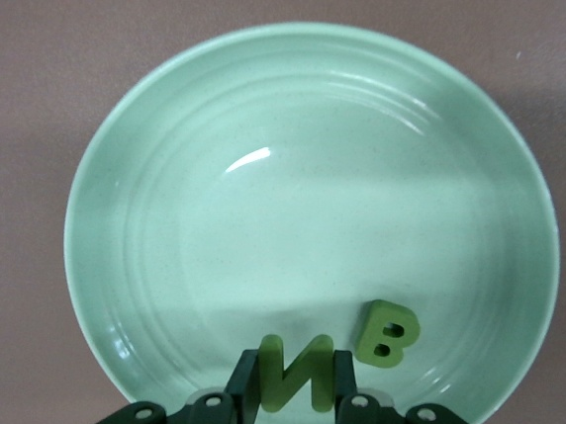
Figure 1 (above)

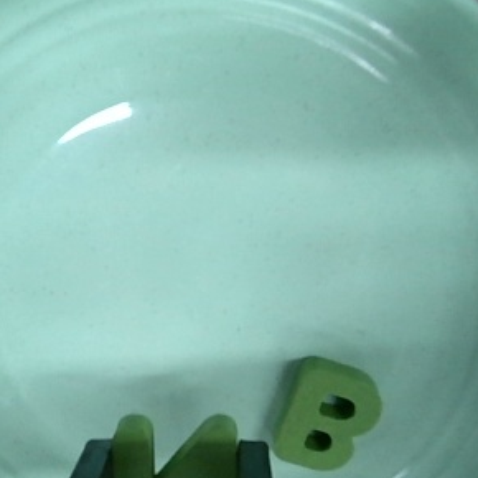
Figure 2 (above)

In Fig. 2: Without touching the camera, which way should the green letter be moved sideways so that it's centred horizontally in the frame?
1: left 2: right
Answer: 1
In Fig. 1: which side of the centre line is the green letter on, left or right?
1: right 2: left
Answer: 1
